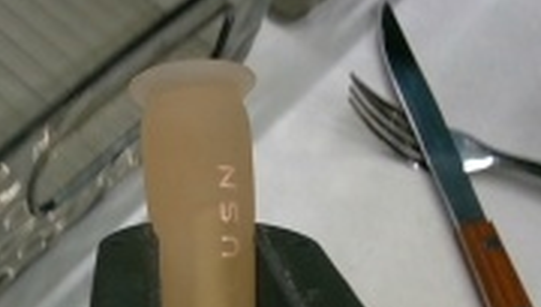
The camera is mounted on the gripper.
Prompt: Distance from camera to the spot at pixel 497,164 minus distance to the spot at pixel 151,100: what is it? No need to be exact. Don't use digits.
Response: Eighteen centimetres

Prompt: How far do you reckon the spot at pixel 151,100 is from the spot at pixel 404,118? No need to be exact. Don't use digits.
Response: Twenty centimetres

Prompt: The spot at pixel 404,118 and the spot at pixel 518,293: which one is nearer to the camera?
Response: The spot at pixel 518,293

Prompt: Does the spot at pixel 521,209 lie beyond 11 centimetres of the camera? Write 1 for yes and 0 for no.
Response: 1

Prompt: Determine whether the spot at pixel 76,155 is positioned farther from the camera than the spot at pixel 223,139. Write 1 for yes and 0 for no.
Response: 1

